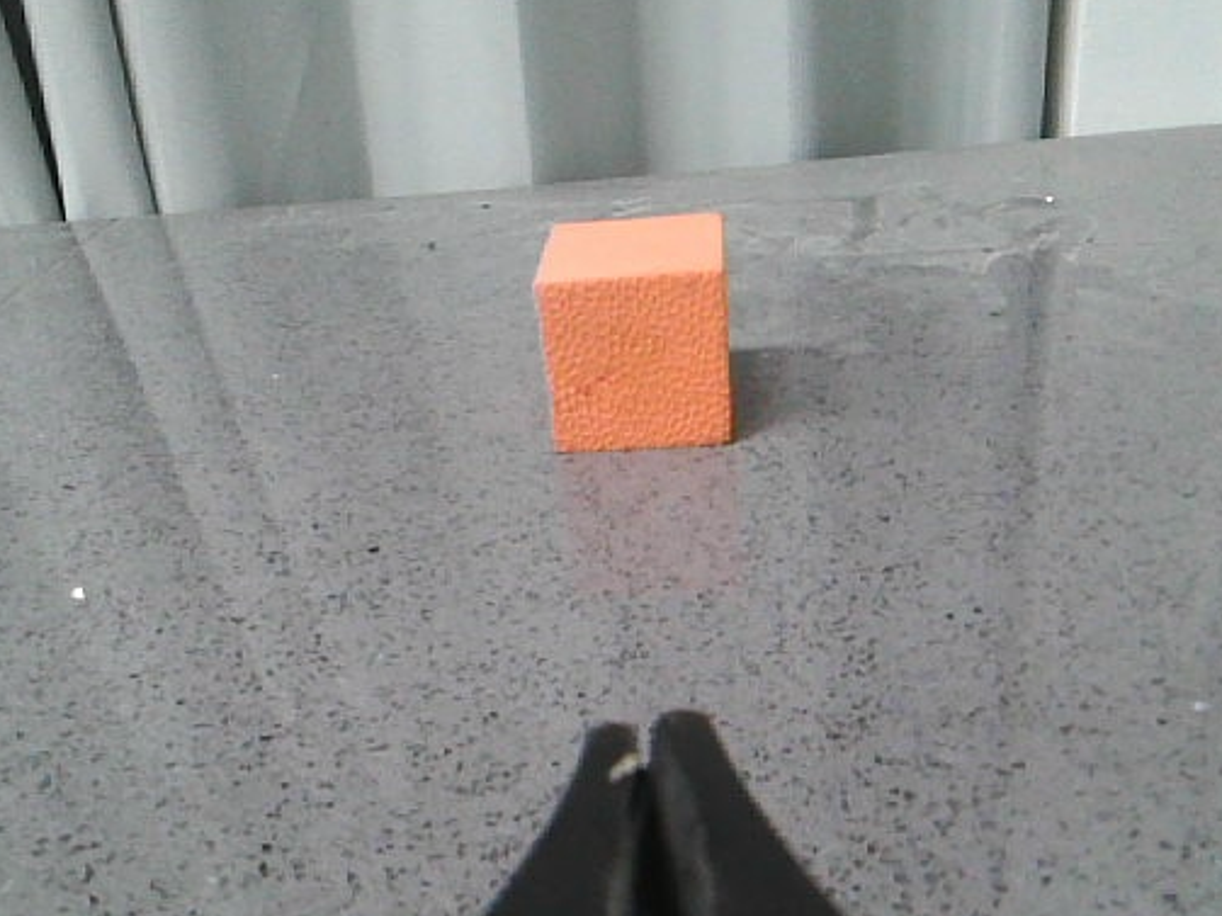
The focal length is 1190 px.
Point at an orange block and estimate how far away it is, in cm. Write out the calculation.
Pixel: (632, 290)
Edge pixels: (543, 340), (727, 327)
Apparent size = √((727 − 543)² + (340 − 327)²) = 184 px
Real size ≈ 5.8 cm
Depth = focal length × real size ÷ apparent size = 1190 × 5.8 ÷ 184 = 37.5 cm
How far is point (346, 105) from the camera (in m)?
0.70
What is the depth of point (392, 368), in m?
0.48
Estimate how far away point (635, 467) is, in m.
0.38
